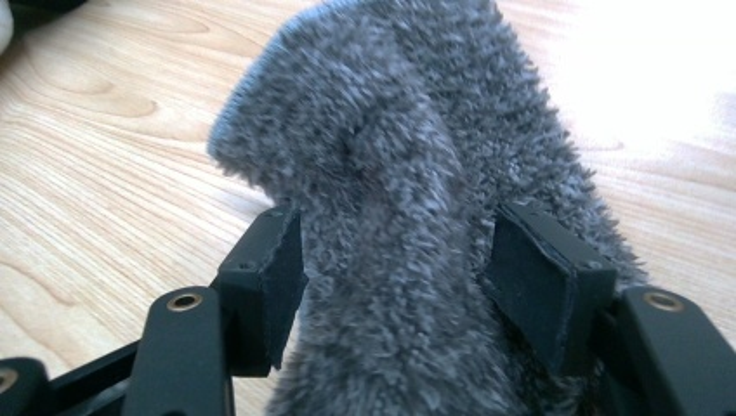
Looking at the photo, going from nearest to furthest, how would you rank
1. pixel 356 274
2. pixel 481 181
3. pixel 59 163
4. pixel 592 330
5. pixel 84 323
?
pixel 592 330 → pixel 356 274 → pixel 481 181 → pixel 84 323 → pixel 59 163

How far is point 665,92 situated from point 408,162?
12.7cm

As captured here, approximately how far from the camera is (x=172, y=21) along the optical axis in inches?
9.59

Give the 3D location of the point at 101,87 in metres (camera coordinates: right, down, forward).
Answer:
(-0.156, -0.071, 0.220)

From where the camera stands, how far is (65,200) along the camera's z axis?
180 millimetres

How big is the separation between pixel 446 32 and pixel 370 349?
0.11 meters

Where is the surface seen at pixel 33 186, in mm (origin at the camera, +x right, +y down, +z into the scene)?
(-168, -11, 189)

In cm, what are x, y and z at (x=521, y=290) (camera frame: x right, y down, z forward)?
(3.3, 1.8, 8.0)

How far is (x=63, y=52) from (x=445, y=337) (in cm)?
30.1

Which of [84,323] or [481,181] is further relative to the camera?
[84,323]

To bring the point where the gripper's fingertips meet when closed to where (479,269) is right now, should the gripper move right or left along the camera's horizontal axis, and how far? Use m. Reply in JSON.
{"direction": "right", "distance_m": 0.021}

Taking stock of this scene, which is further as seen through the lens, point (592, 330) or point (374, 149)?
point (374, 149)

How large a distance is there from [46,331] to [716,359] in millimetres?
200

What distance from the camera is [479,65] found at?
137 mm

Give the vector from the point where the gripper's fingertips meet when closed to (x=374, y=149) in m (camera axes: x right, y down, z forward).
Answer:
(-0.007, -0.024, 0.003)

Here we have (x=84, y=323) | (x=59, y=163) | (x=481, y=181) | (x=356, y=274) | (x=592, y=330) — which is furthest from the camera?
(x=59, y=163)

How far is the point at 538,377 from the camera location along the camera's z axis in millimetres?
87

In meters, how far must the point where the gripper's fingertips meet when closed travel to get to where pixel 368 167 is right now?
0.02

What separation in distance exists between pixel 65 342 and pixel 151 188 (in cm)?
7.0

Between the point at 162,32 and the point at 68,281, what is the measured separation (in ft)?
0.54

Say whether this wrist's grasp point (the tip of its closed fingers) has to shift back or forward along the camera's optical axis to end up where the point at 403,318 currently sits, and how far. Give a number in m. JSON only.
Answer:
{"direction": "back", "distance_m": 0.027}

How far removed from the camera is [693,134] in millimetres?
146

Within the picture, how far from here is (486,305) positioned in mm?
94

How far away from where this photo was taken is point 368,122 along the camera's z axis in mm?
117

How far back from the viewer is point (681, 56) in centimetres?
16.5

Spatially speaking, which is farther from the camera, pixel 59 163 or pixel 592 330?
pixel 59 163

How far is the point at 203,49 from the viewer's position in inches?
8.76
